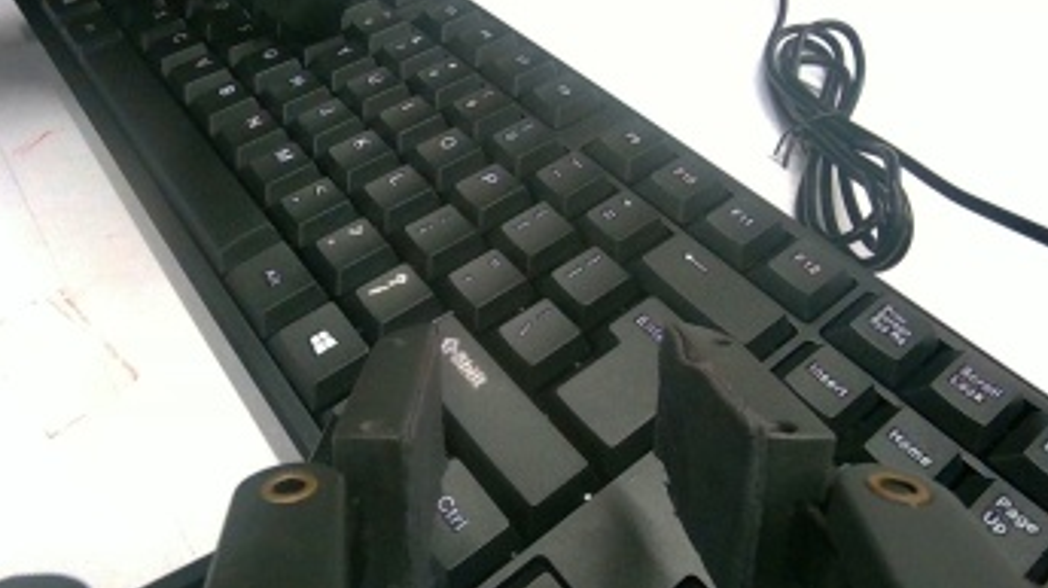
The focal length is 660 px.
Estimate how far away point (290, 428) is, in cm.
13.7
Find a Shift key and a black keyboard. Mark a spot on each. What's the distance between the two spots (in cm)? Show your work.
Shift key: pixel (531, 470), depth: about 12.5 cm
Black keyboard: pixel (391, 178), depth: about 17.1 cm
Difference across the image: about 7.4 cm
Depth difference = 17.1 - 12.5 = 4.6 cm
Distance = sqrt(difference across the image^2 + depth difference^2) = sqrt(7.4^2 + 4.6^2) = 8.7 cm
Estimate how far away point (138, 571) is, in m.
0.13
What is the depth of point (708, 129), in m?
0.22
